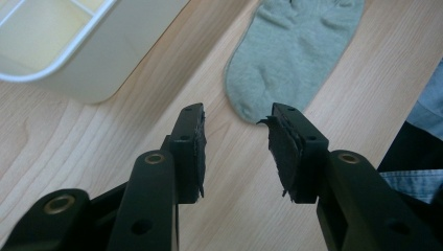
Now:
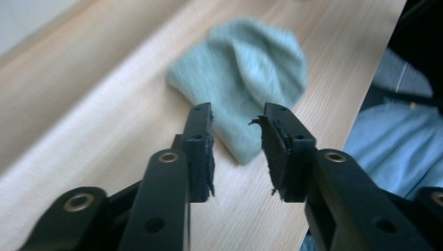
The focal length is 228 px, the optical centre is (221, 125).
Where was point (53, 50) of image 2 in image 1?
[197, 18]
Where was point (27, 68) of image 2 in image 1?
[185, 31]
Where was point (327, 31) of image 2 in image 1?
out of view
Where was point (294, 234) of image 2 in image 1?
[377, 143]
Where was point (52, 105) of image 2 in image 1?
[201, 53]
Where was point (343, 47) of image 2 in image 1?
out of view
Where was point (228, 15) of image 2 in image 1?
out of view
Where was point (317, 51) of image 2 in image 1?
out of view
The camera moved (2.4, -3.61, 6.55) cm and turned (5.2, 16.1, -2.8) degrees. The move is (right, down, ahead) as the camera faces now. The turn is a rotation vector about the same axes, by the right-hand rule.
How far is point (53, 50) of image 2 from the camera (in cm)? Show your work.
In image 1: (197, 18)
Lens distortion: small
Without the rotation = (197, 18) rotated by (-5.2, -16.1, 2.8) degrees = (136, 33)
Parallax in x = 136 - 53 = 83 px
Pixels from centre = 136 - 221 = -85 px
Depth = (focal length * move right - pixels from centre * move ahead) / parallax = (228 * 2.4 - (-85) * 6.55) / 83 = (547.2 - (-556.75)) / 83 = 1103.95 / 83 = 13.3 cm
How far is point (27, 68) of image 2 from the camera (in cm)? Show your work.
In image 1: (185, 31)
Lens distortion: small
Without the rotation = (185, 31) rotated by (-5.2, -16.1, 2.8) degrees = (121, 44)
Parallax in x = 121 - 27 = 94 px
Pixels from centre = 121 - 221 = -100 px
Depth = (focal length * move right - pixels from centre * move ahead) / parallax = (228 * 2.4 - (-100) * 6.55) / 94 = (547.2 - (-655)) / 94 = 1202.2 / 94 = 12.8 cm
